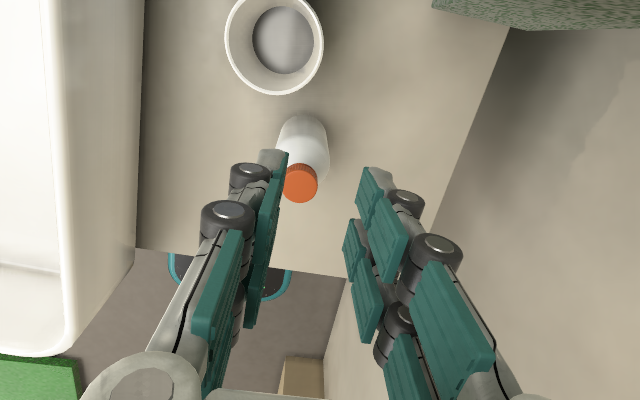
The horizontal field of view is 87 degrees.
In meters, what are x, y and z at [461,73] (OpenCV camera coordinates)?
(0.149, -0.133, 0.356)

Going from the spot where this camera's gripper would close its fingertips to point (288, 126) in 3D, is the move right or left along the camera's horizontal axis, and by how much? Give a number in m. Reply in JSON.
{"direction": "left", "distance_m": 0.030}

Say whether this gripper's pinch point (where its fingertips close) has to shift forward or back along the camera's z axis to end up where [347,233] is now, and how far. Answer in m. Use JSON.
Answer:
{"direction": "forward", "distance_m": 0.022}

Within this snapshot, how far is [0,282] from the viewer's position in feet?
1.31

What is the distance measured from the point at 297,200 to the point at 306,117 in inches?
5.07

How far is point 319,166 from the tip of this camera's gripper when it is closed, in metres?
0.14

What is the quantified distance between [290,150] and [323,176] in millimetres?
38

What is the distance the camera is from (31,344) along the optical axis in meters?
0.35

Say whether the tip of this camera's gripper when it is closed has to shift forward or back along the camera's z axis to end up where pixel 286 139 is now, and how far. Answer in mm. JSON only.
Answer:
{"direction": "forward", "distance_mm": 145}

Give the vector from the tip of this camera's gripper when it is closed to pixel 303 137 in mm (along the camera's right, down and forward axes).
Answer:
(-13, -64, 142)

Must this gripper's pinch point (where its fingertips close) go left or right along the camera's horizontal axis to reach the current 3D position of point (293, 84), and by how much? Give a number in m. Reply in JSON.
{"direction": "left", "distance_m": 0.021}

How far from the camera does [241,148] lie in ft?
1.27

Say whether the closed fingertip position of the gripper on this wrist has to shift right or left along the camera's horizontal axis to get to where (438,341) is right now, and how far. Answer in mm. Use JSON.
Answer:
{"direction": "right", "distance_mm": 29}

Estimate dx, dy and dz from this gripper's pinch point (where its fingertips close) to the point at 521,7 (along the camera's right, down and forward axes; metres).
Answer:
(0.123, -0.127, 0.057)

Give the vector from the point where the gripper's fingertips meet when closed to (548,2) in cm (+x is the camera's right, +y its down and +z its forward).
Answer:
(12.1, -11.5, 3.0)

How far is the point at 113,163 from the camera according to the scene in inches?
12.92

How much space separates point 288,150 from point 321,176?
0.119ft

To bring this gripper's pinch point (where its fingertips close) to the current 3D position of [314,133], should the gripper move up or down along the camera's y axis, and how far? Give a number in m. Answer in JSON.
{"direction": "up", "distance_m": 0.071}

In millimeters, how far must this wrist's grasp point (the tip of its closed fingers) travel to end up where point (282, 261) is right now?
320

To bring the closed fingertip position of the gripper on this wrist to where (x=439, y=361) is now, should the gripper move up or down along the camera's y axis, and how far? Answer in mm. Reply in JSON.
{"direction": "down", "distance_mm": 27}
